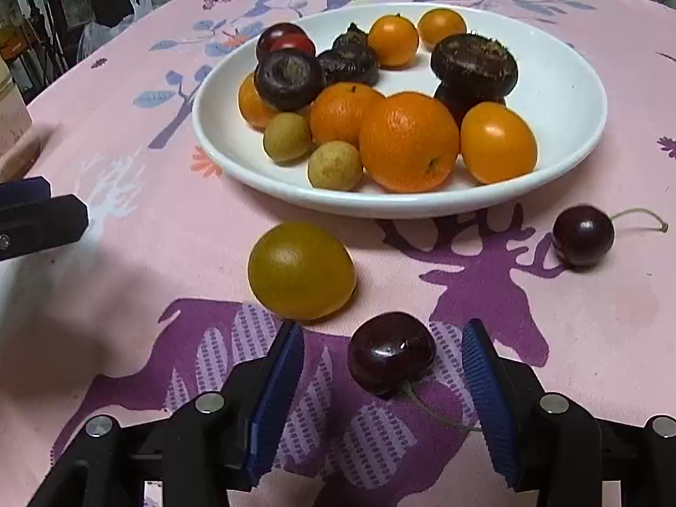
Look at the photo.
(1) In the real world, how wide is the dark fruit at (390, 348)? Round it. Use a full sentence.
Solution: To fit around the dark fruit at (390, 348), the fingers should spread 0.03 meters.
(2) For my depth test, please say which of the dark fruit at (390, 348) and the tomato at (394, 38) is the farther object. Use a full sentence.
Solution: Of the dark fruit at (390, 348) and the tomato at (394, 38), the camera is farther from the tomato.
(3) In this picture, how far from the camera is the plate? Round it. Tell me briefly.
Solution: The plate appears at a camera distance of 0.23 meters.
